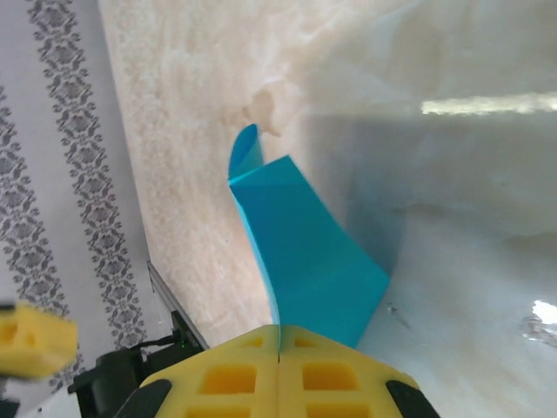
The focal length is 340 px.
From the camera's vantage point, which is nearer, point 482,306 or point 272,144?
point 482,306

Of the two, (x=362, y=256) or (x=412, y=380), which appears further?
(x=362, y=256)

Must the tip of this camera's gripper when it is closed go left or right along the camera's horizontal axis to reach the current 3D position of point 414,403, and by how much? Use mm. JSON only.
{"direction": "right", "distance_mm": 22}

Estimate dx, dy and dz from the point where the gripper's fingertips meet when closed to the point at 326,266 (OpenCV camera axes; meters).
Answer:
(0.015, -0.017, 0.022)

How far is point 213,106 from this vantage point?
0.25m

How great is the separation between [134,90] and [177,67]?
20.8cm

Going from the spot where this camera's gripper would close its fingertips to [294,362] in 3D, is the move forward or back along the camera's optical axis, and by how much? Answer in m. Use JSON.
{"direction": "back", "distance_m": 0.024}

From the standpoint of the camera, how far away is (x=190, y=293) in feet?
1.47

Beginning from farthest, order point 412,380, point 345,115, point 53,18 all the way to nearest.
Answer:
point 53,18, point 345,115, point 412,380

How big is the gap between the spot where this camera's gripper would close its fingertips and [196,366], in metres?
0.03

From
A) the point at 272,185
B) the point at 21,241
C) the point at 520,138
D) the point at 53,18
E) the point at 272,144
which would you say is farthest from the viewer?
the point at 21,241

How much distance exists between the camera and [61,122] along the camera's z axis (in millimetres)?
605

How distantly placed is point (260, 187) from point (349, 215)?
0.181 feet

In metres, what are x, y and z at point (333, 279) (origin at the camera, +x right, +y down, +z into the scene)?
(0.019, 0.023, 0.116)

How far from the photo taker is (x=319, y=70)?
14.7cm

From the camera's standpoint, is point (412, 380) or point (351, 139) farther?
point (351, 139)

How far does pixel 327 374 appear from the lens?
71mm

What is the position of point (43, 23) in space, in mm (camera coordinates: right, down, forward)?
(-392, -314, 562)

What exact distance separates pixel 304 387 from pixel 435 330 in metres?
0.08

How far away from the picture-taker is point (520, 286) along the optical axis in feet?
0.32

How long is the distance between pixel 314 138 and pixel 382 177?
0.04 meters

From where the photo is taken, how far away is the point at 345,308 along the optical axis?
0.396ft

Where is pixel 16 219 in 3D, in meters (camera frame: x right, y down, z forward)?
(-0.467, 0.011, 0.601)

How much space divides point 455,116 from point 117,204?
690 millimetres

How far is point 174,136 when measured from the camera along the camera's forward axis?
1.158ft

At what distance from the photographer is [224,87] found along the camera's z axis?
0.23 m

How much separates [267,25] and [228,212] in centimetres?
14.2
